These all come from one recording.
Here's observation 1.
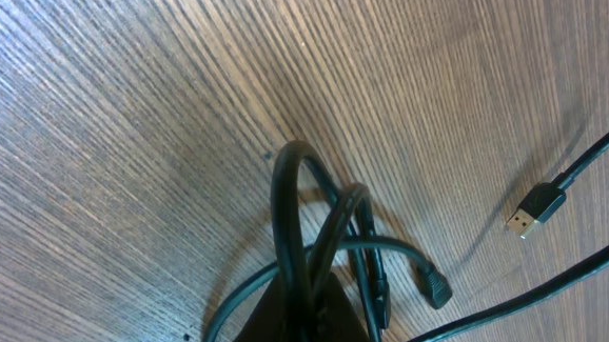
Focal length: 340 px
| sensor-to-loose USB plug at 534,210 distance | 192 mm. |
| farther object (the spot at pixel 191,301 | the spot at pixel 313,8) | The spot at pixel 191,301. |
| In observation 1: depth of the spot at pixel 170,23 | 102 mm. |
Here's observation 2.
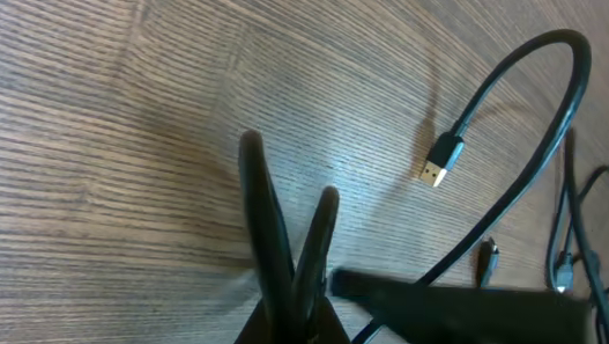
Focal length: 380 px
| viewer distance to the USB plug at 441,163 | 229 mm. |
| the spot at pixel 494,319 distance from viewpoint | 123 mm. |
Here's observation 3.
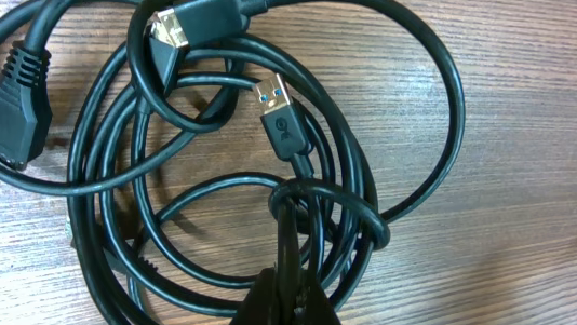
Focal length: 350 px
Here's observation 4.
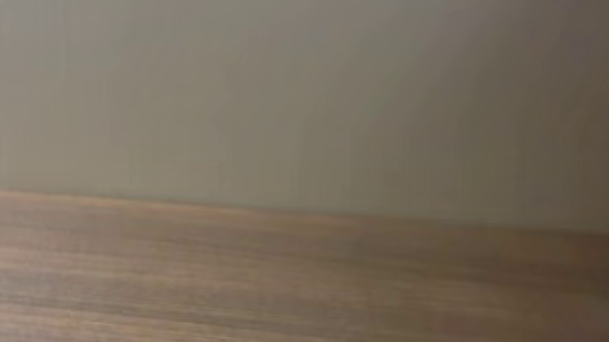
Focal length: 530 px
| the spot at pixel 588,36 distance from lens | 596 mm. |
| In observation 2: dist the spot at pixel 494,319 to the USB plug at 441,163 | 121 mm. |
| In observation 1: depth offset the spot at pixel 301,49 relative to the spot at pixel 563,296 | -145 mm. |
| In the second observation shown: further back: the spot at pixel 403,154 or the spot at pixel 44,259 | The spot at pixel 403,154. |
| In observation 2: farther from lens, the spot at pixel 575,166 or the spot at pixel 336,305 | The spot at pixel 575,166. |
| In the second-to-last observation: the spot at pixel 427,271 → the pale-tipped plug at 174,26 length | 217 mm. |
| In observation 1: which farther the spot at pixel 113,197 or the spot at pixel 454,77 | The spot at pixel 454,77. |
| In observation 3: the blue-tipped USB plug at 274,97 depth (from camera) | 136 mm. |
